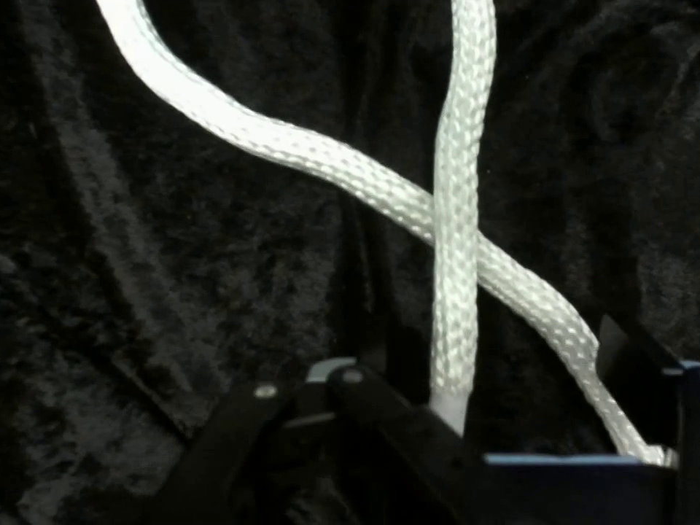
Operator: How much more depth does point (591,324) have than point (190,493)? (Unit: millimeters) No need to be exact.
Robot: roughly 86 millimeters
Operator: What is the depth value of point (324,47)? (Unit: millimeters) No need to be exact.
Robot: roughly 186 millimeters
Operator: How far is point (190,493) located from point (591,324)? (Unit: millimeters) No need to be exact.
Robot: roughly 138 millimeters
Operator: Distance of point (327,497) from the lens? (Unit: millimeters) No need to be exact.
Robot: roughly 186 millimeters
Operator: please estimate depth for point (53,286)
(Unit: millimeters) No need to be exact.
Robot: roughly 199 millimeters
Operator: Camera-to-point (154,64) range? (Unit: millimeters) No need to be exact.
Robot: roughly 184 millimeters
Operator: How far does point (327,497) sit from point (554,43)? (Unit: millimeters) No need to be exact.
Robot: roughly 173 millimeters
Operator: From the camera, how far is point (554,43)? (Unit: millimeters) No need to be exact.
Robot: roughly 174 millimeters
